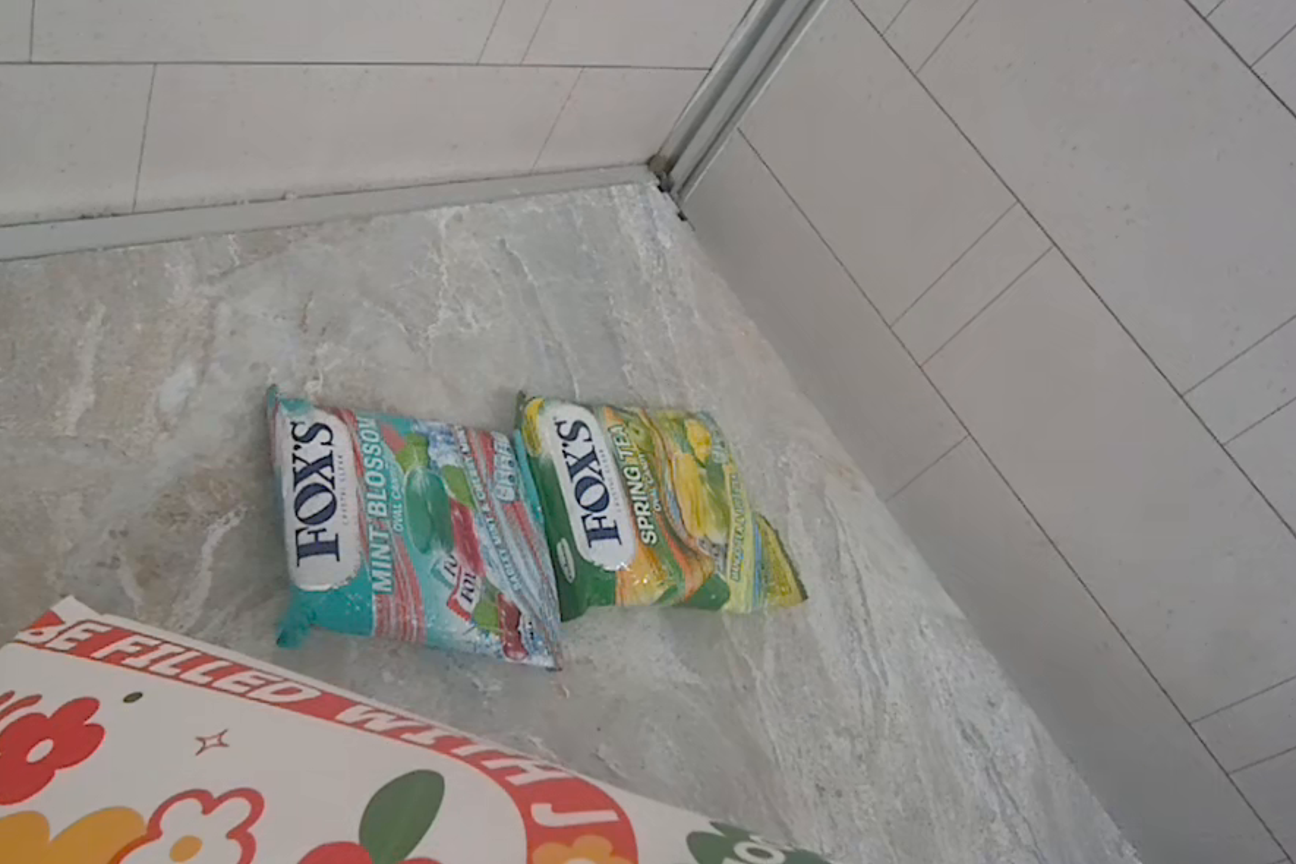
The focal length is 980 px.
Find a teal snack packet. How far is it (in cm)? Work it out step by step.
Position in the image: (409, 523)
Edges: (281, 520), (541, 539)
Size in pixels = sqrt((541 - 281)^2 + (539 - 520)^2) = 261 px
Real size: about 14.3 cm
Depth = focal length * real size / size in pixels = 980 * 14.3 / 261 = 53.7 cm
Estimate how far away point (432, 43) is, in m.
0.574
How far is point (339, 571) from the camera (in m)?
0.473
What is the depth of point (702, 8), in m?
0.694
